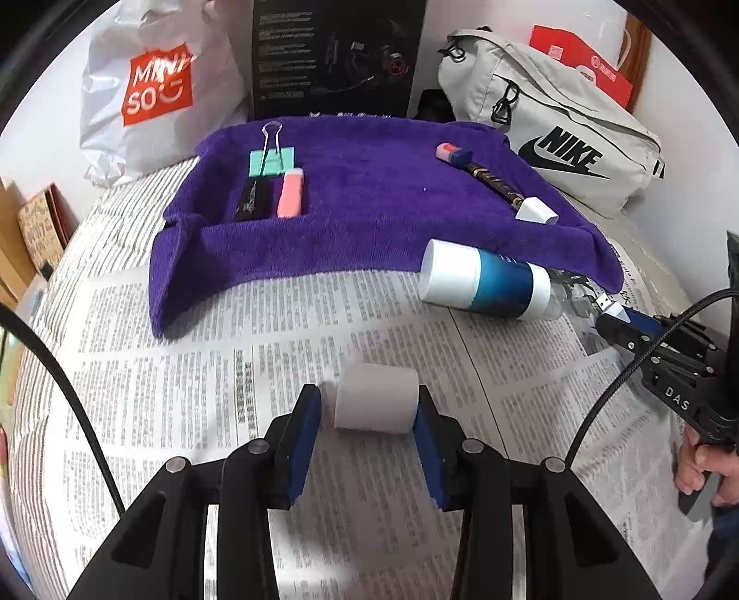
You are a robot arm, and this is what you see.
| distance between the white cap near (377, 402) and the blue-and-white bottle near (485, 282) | 8.7 cm |
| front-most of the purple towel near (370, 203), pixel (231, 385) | Pixel (231, 385) |
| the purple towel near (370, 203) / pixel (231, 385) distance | 16.3 cm |
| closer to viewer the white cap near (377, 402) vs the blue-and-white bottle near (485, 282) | The white cap |
